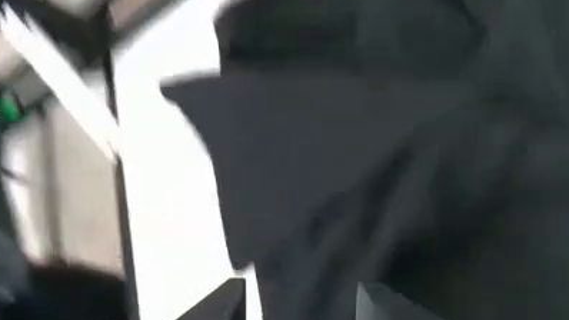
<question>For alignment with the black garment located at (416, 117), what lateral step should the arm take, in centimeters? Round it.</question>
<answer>Roughly 8 cm to the right.</answer>
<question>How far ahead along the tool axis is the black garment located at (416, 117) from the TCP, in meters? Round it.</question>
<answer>It's 0.18 m.</answer>
